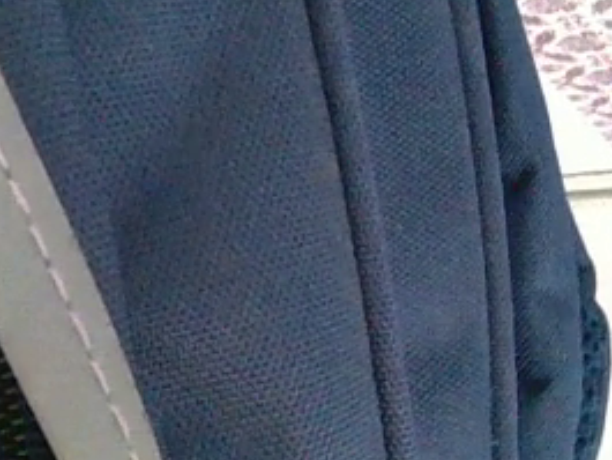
<question>Camera distance of point (65,271)? I need it in mm.</question>
<answer>About 64 mm</answer>
<question>Point (590,114) is how far from the camera? I need it in mm.</question>
<answer>About 646 mm</answer>
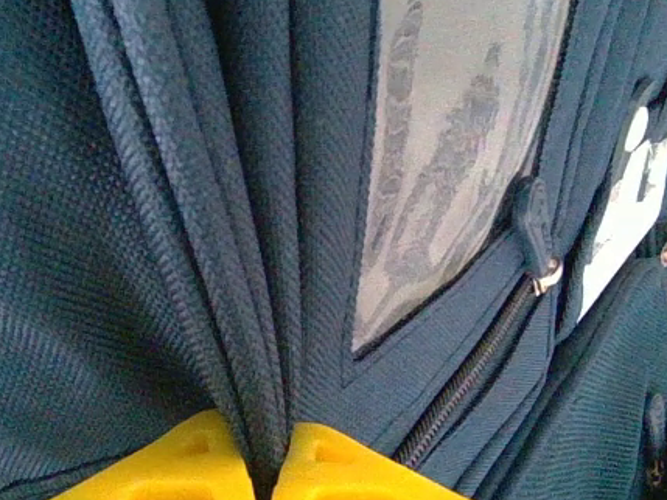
<question>Camera distance of point (279,25)? I need it in mm.</question>
<answer>About 73 mm</answer>
<question>Point (55,238) is how far from the camera? I need it in mm.</question>
<answer>About 72 mm</answer>
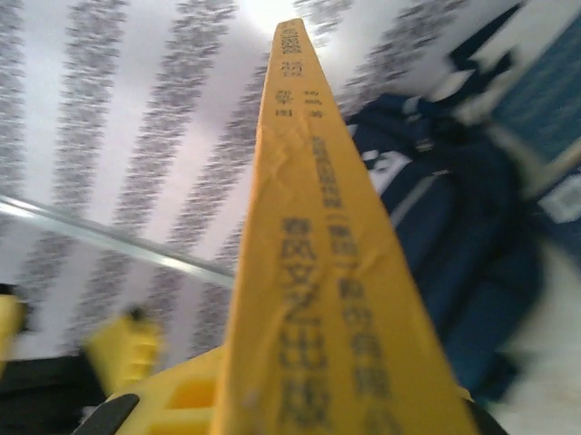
<question>Camera distance of point (237,54)? I need it in mm.</question>
<answer>About 545 mm</answer>
<question>Point (474,290) is how far from the camera? I need it in mm.</question>
<answer>About 289 mm</answer>
